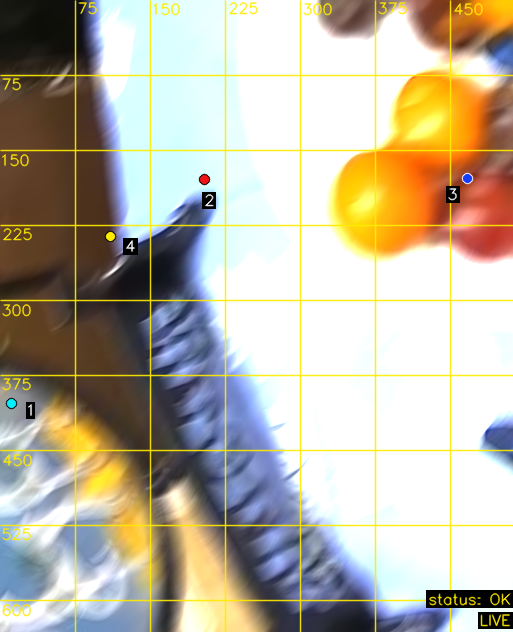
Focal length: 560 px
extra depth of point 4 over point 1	29.9 inches.
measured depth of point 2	18.1 inches.
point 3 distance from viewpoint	7.8 inches.
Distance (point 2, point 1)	9.6 inches.
